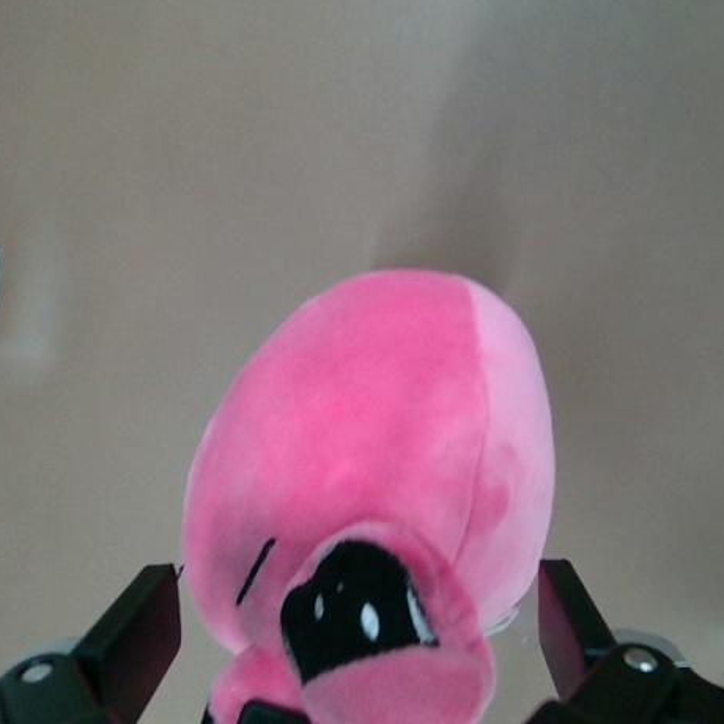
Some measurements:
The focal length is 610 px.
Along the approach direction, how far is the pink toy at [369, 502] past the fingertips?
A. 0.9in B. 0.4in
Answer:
A
